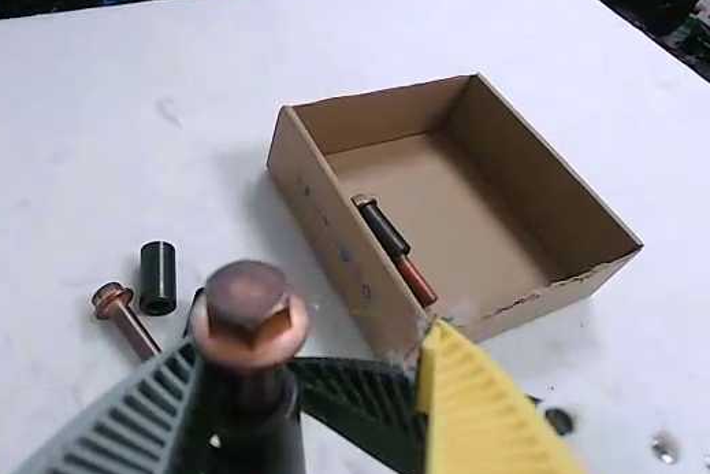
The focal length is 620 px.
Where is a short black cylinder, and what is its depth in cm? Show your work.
Location: (158, 299)
Endpoints: (158, 241), (158, 315)
Size in pixels = 315 - 241 = 74 px
True size ~ 4.3 cm
Distance from the camera = focal length * true size / size in pixels = 620 * 4.3 / 74 = 36.0 cm
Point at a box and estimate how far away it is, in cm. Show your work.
Location: (510, 234)
Endpoints: (387, 90), (521, 323)
Size in pixels = sqrt((521 - 387)**2 + (323 - 90)**2) = 269 px
True size ~ 18.9 cm
Distance from the camera = focal length * true size / size in pixels = 620 * 18.9 / 269 = 43.6 cm
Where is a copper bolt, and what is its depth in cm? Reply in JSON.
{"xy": [112, 299], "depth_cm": 33.6}
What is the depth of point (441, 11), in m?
0.64
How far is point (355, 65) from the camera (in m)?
0.55
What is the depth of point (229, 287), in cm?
11.4
